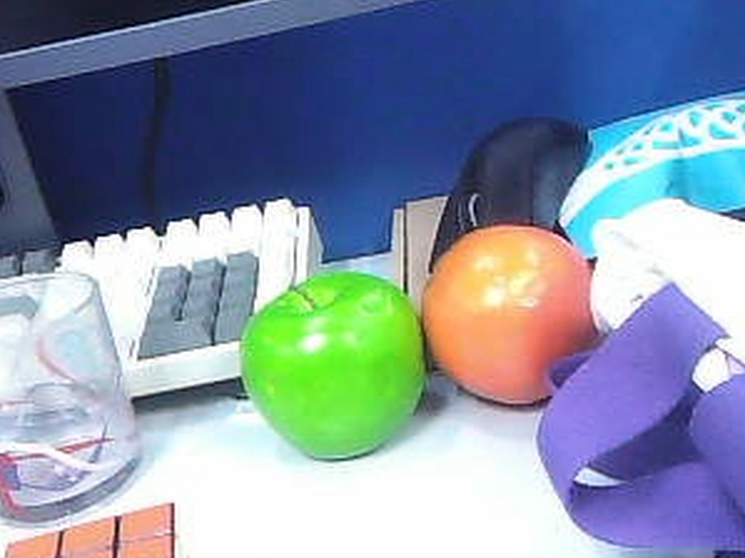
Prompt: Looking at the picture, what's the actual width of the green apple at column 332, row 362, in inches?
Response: That'd be about 3.1 in.

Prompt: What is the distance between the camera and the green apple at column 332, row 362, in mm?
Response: Depth: 464 mm.

